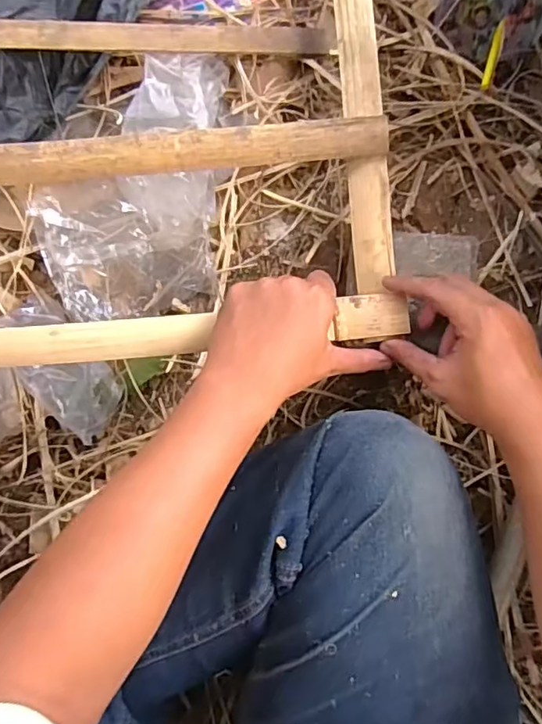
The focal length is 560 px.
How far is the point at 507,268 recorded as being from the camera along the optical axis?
499 millimetres

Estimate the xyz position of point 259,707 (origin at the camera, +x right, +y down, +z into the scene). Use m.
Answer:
(-0.008, 0.239, 0.403)

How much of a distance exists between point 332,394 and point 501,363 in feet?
0.551

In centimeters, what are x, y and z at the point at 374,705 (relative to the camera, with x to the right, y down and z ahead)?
(6.5, 21.6, 36.7)

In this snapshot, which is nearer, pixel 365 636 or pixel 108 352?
pixel 365 636

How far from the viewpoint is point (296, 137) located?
423 mm

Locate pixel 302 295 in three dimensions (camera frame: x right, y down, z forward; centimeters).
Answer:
(2.2, -4.7, 39.2)

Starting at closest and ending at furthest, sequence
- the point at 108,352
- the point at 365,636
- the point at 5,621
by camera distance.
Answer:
1. the point at 5,621
2. the point at 365,636
3. the point at 108,352

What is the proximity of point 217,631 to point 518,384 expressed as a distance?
0.274 meters

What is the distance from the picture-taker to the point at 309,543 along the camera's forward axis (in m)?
0.387

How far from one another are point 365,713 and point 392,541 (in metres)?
0.109

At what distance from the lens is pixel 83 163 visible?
16.66 inches

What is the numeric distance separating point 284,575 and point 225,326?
17.4cm

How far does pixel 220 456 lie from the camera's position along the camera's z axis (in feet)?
1.166

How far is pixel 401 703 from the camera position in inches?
14.40

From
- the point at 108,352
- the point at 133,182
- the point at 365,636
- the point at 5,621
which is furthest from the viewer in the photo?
the point at 133,182

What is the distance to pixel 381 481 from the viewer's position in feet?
1.219

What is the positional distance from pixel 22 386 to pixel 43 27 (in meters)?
0.308

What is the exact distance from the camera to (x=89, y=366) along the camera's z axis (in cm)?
48.6

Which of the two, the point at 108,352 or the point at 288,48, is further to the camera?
the point at 288,48

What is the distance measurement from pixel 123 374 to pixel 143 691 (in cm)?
25.3

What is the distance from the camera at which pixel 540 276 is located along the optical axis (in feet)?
1.639

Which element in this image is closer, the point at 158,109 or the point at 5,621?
the point at 5,621
